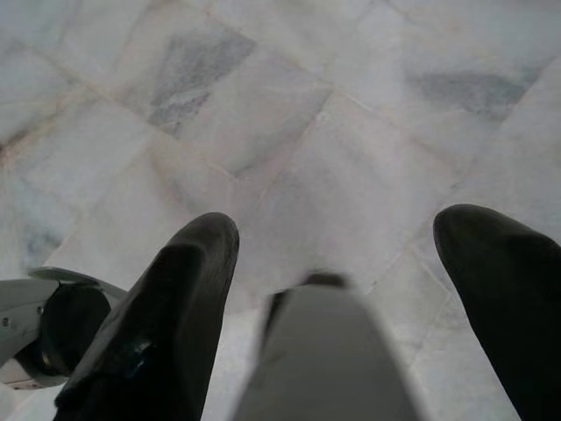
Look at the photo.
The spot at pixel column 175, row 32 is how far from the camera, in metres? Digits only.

0.708

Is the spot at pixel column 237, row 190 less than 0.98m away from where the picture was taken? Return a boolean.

true

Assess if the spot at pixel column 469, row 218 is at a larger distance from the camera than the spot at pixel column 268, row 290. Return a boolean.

false

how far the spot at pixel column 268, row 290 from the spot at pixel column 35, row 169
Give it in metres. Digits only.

0.541

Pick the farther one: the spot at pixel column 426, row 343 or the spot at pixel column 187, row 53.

spot at pixel column 187, row 53

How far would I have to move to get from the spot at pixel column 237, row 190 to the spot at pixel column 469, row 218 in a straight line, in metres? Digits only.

0.583

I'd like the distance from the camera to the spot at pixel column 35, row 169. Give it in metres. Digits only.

0.725

